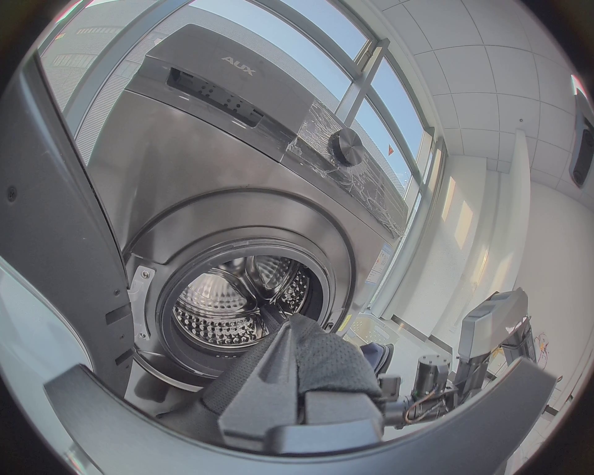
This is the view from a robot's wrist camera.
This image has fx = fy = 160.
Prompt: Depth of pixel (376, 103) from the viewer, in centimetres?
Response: about 114.5 centimetres

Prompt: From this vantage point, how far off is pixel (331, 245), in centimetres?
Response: about 28.6 centimetres

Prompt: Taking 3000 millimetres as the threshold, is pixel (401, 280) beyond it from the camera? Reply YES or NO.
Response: NO

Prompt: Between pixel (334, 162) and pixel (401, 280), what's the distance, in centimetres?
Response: about 225.5 centimetres

